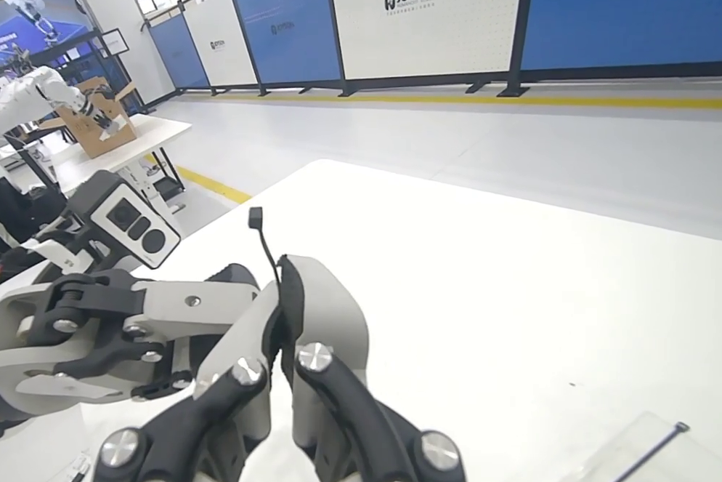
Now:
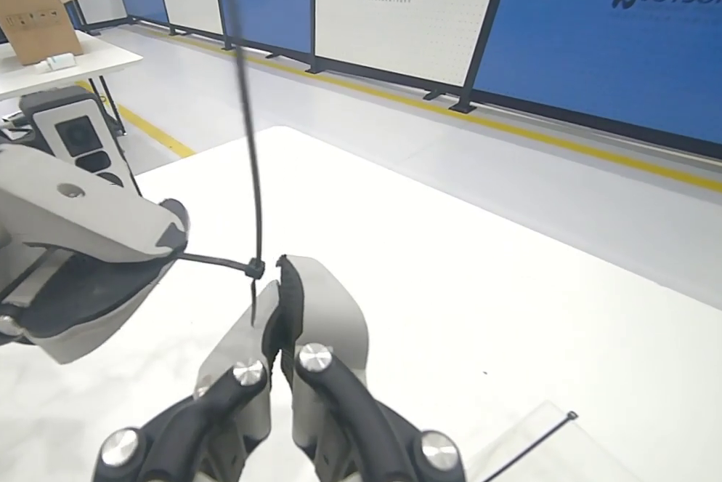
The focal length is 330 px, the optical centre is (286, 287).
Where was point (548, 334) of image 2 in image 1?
[646, 333]
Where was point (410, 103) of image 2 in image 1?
[452, 101]
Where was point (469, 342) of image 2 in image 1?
[548, 352]
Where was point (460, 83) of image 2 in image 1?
[505, 67]
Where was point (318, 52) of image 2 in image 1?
[348, 76]
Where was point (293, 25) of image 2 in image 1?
[320, 57]
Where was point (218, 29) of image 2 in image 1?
[252, 80]
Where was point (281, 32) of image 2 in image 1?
[310, 67]
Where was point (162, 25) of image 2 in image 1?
[205, 89]
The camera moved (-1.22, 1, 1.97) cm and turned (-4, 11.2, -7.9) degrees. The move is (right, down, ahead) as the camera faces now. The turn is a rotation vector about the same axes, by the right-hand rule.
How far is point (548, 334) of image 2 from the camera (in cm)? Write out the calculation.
Same point in image 1: (646, 333)
Lens distortion: small
Corrected for the turn = (646, 333) rotated by (4, -11.2, 7.9) degrees = (520, 341)
Parallax in x = 520 - 548 = -28 px
Pixels from centre = 520 - 286 = 234 px
Depth = (focal length * move right - pixels from centre * move ahead) / parallax = (330 * (-1.22) - 234 * 1.97) / (-28) = (-402.6 - 460.98) / (-28) = -863.58 / (-28) = 30.8 cm
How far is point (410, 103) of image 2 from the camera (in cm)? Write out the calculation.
Same point in image 1: (452, 101)
Lens distortion: small
Corrected for the turn = (452, 101) rotated by (4, -11.2, 7.9) degrees = (406, 106)
Parallax in x = 406 - 410 = -4 px, too small to triangulate
Depth ~ 221.3 cm
